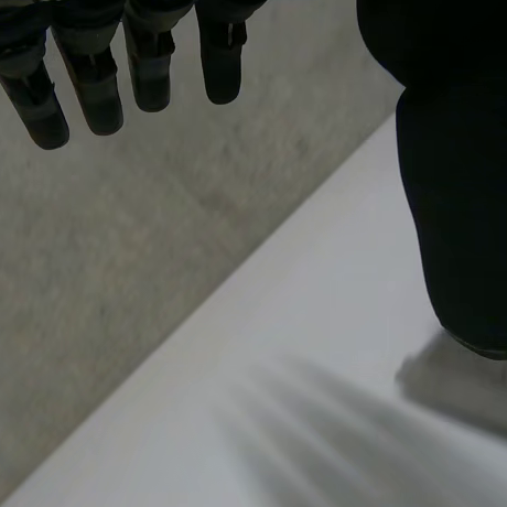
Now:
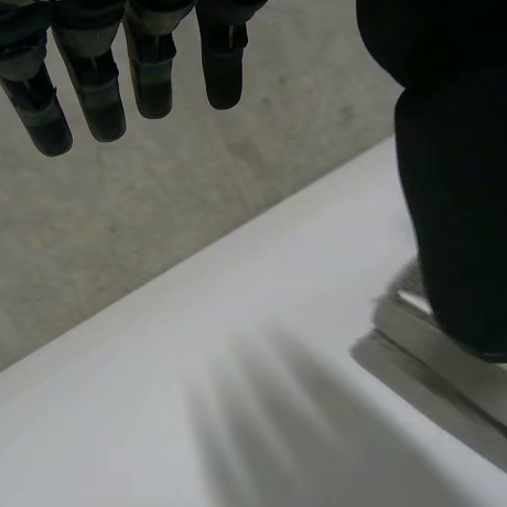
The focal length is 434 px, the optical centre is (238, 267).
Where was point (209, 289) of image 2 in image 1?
[226, 351]
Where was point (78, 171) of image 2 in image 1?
[55, 261]
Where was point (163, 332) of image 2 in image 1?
[194, 409]
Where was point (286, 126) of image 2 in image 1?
[249, 170]
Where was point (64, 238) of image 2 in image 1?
[53, 333]
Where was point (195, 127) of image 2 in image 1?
[163, 190]
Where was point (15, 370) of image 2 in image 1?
[31, 488]
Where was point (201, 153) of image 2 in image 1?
[174, 215]
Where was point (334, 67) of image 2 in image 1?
[281, 106]
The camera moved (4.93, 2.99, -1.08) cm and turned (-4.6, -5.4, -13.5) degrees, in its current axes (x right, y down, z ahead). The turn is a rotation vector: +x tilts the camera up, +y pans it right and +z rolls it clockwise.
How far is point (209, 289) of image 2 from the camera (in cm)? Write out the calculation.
In image 1: (226, 351)
Lens distortion: small
With the camera's turn undone = (226, 351) rotated by (4.6, 5.4, 13.5) degrees = (251, 315)
Disparity in x = 251 - 209 = 42 px
Pixels from centre = 251 - 238 = 13 px
Depth = (focal length * move right - pixels from centre * move ahead) / disparity = (434 * 4.93 - 13 * (-1.08)) / 42 = (2139.62 - (-14.04)) / 42 = 2153.66 / 42 = 51.3 cm
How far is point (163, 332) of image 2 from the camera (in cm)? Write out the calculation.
In image 1: (194, 409)
Lens distortion: small
With the camera's turn undone = (194, 409) rotated by (4.6, 5.4, 13.5) degrees = (208, 362)
Disparity in x = 208 - 163 = 45 px
Pixels from centre = 208 - 238 = -30 px
Depth = (focal length * move right - pixels from centre * move ahead) / disparity = (434 * 4.93 - (-30) * (-1.08)) / 45 = (2139.62 - 32.4) / 45 = 2107.22 / 45 = 46.8 cm
